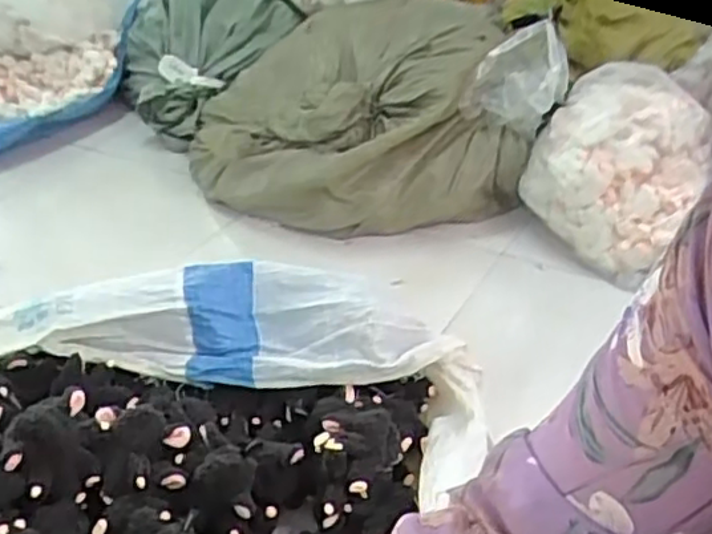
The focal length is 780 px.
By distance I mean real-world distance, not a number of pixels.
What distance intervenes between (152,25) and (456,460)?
152.6cm

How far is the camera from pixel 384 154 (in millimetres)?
1572

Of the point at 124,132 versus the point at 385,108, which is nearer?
the point at 385,108

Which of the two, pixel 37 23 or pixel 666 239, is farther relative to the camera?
pixel 37 23

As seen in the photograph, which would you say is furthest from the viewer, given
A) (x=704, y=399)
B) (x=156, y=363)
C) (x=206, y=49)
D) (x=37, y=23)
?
(x=206, y=49)

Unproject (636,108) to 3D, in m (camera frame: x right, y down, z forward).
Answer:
(0.512, -0.289, 1.418)

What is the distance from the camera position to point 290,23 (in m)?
2.17

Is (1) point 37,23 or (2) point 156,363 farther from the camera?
(1) point 37,23

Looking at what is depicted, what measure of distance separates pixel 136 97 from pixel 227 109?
39.7 cm

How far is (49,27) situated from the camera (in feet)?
6.21

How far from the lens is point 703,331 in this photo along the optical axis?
30.0 cm

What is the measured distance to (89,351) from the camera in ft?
3.93

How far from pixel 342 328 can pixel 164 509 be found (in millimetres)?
348

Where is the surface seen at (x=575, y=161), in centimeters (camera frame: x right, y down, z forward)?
(39.7, -19.1, 140.9)

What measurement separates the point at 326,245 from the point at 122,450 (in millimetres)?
723

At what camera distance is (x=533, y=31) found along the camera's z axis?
1.53 metres

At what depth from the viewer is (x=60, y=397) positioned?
41.23 inches

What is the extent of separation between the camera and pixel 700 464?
0.32 metres

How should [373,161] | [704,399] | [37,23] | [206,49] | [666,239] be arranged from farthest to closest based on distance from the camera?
[206,49], [37,23], [373,161], [666,239], [704,399]

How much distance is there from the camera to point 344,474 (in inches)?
39.61

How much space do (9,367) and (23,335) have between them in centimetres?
5.4

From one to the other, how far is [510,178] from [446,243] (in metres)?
0.20

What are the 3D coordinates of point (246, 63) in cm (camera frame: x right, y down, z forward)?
(-28.6, -53.3, 206.0)
